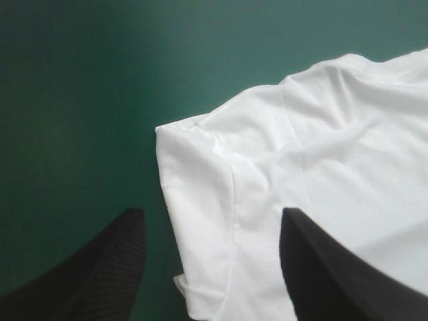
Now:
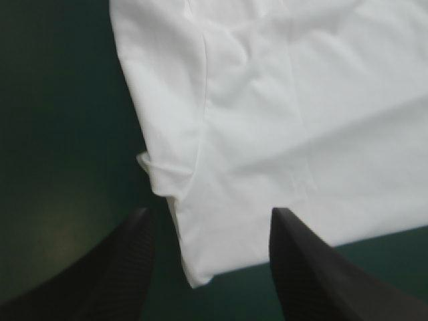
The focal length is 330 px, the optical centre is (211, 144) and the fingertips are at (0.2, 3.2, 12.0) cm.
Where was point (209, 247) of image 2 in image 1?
out of view
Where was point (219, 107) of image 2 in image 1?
[246, 230]
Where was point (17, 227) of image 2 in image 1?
out of view
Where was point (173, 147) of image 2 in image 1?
[207, 270]
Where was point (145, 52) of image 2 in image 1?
[183, 182]
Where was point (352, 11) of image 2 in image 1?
[357, 142]
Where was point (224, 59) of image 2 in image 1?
[248, 186]
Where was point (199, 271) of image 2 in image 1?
out of view
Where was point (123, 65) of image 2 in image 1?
[165, 192]
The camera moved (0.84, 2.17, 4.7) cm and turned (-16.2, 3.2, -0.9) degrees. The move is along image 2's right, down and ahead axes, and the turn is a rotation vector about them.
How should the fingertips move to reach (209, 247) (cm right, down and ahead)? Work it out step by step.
In image 1: out of view, so can't triangulate
Estimated depth ≈ 28.7 cm
Right of the camera = (x − centre x) × depth ÷ focal length = (209 − 211) × 28.7 ÷ 330 = -0.2 cm
Down from the camera = (y − centre y) × depth ÷ focal length = (247 − 144) × 28.7 ÷ 330 = 9.0 cm
Offset = (right, down, depth) − fingertips = (-0.2, 9.0, 28.7) − (0.2, 3.2, 12.0) = (-0.4, 5.8, 16.7) cm
Is that point where the fingertips would close? no
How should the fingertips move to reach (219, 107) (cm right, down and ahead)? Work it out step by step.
In image 1: (246, 230)
Lens distortion: small
Corrected for the turn = (246, 230) rotated by (16.2, -3.2, 0.9) degrees = (226, 135)
Disparity in y = 135 − 107 = 28 px
Pixels from centre = 135 − 144 = -9 px
Depth = (focal length × move down − pixels from centre × move ahead) ÷ disparity = (330 × 2.17 − (-9) × 4.7) ÷ 28 = (716.1 − (-42.3)) ÷ 28 = 758.4 ÷ 28 = 27.1 cm
Right of the camera = (x − centre x) × depth ÷ focal length = (219 − 211) × 27.1 ÷ 330 = 0.7 cm
Down from the camera = (y − centre y) × depth ÷ focal length = (107 − 144) × 27.1 ÷ 330 = -3.0 cm
Offset = (right, down, depth) − fingertips = (0.7, -3.0, 27.1) − (0.2, 3.2, 12.0) = (0.5, -6.2, 15.1) cm
Is that point where the fingertips would close? no
